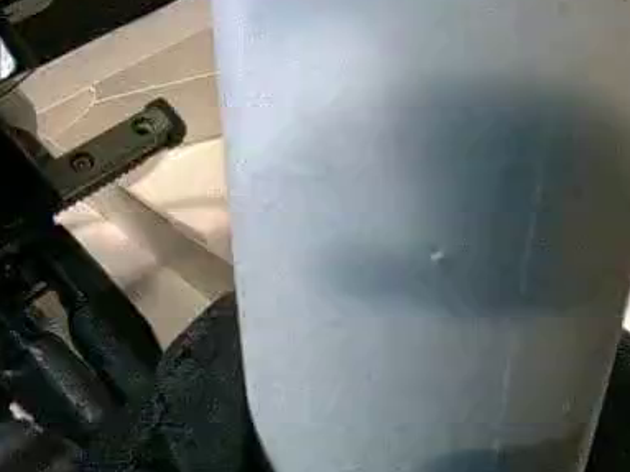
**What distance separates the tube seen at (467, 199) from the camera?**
0.054 meters

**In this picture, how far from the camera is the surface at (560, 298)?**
0.059 meters

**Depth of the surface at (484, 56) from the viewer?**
0.049 meters

